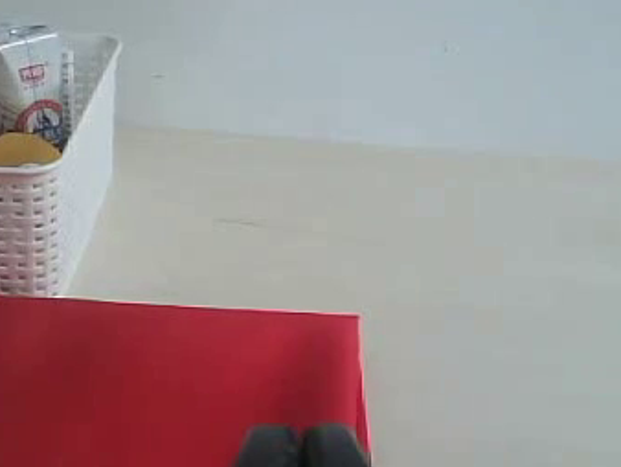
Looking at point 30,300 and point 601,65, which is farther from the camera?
point 601,65

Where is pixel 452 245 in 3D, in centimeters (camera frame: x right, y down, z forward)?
(9.0, 0.8, 57.3)

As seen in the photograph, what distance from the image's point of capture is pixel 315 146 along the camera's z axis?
692 millimetres

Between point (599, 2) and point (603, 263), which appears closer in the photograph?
point (603, 263)

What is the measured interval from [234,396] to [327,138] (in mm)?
330

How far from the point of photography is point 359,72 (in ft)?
2.209

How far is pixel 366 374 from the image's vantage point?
0.454 meters

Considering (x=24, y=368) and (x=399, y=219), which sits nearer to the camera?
(x=24, y=368)

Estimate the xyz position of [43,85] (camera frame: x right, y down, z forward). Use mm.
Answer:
(-167, -92, 564)

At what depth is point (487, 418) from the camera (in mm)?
430

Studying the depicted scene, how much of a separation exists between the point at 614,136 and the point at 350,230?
24.2cm

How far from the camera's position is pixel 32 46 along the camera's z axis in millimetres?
551

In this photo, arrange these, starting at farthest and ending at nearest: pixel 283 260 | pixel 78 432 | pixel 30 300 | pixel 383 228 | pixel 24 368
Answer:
pixel 383 228
pixel 283 260
pixel 30 300
pixel 24 368
pixel 78 432

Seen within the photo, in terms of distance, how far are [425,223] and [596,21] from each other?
0.196 metres

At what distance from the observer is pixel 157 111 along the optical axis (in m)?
0.700

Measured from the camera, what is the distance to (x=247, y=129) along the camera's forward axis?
0.703m

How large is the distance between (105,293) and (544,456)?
24.7 cm

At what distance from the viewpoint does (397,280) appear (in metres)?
0.532

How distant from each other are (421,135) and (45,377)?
37.8 centimetres

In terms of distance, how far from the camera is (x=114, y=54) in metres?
0.574

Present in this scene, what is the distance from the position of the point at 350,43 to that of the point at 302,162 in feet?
0.307

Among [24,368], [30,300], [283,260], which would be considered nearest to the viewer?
[24,368]

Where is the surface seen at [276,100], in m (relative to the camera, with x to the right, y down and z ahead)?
(-0.026, -0.102, 0.689)
